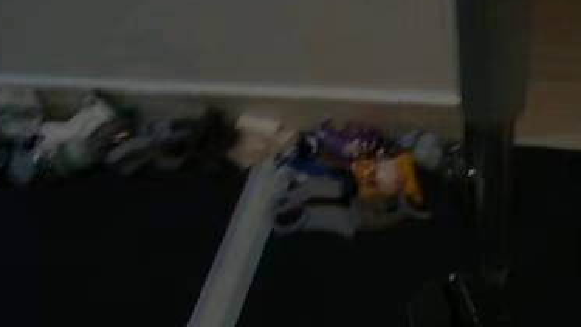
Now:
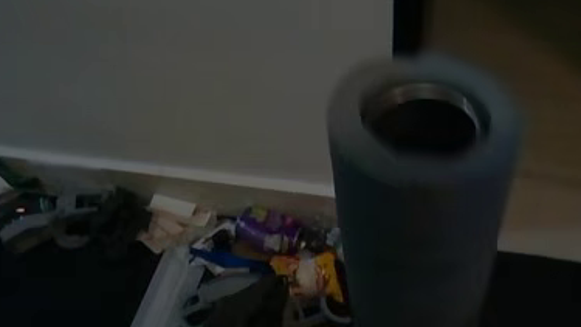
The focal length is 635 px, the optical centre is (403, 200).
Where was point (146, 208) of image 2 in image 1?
[234, 127]
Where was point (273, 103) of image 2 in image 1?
[347, 0]
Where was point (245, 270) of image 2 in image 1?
[327, 176]
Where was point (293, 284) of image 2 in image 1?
[373, 184]
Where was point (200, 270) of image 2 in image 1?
[287, 178]
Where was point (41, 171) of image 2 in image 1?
[138, 100]
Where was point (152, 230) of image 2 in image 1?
[240, 147]
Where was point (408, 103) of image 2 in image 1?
moved
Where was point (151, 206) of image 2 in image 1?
[238, 126]
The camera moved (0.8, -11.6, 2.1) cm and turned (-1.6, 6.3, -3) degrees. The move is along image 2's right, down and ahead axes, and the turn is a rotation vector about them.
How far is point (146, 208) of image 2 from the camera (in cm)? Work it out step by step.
In image 1: (234, 127)
Lens distortion: small
Without the rotation = (234, 127) rotated by (1.6, -6.3, 3) degrees = (161, 95)
Shift in y = 95 - 208 = -113 px
Pixels from centre = 95 - 200 = -105 px
Depth = (focal length · move down - pixels from centre · move ahead) / shift = (635 · (-11.6) - (-105) · 2.1) / (-113) = (-7366 - (-220.5)) / (-113) = -7145.5 / (-113) = 63.2 cm
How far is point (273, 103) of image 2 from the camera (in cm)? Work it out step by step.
In image 1: (347, 0)
Lens distortion: small
Without the rotation = (347, 0) rotated by (1.6, -6.3, 3) degrees = (286, -27)
Shift in y = -27 - 103 = -130 px
Pixels from centre = -27 - 200 = -227 px
Depth = (focal length · move down - pixels from centre · move ahead) / shift = (635 · (-11.6) - (-227) · 2.1) / (-130) = (-7366 - (-476.7)) / (-130) = -6889.3 / (-130) = 53.0 cm
